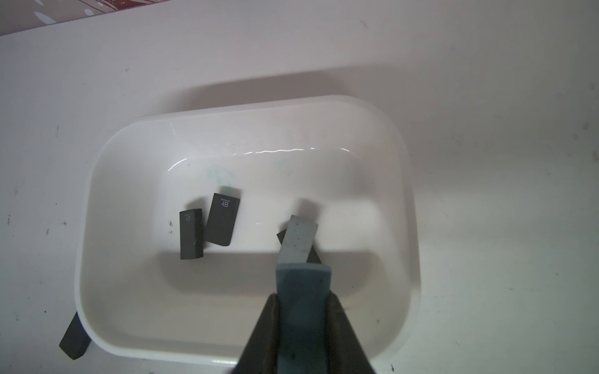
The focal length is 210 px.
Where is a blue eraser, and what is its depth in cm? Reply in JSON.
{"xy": [302, 279], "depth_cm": 8.9}
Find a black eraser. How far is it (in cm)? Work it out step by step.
Position in the image: (75, 339)
Opposite edges: (66, 331), (89, 344)
Span in the image = sqrt((89 - 66)^2 + (344 - 331)^2) = 26 px
True span ≈ 2.7 cm
Distance from the camera = focal length * true span / span in the image = 210 * 2.7 / 26 = 21.8 cm
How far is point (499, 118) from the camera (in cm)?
18.9
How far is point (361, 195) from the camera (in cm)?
19.5
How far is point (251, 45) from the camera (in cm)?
24.0
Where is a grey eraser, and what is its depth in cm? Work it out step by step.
Position in the image: (299, 239)
Opposite edges: (282, 239), (310, 248)
Span in the image = sqrt((310 - 282)^2 + (248 - 239)^2) = 29 px
True span ≈ 2.5 cm
Distance from the camera = focal length * true span / span in the image = 210 * 2.5 / 29 = 18.1 cm
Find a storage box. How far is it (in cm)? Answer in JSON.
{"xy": [94, 182], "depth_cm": 17.1}
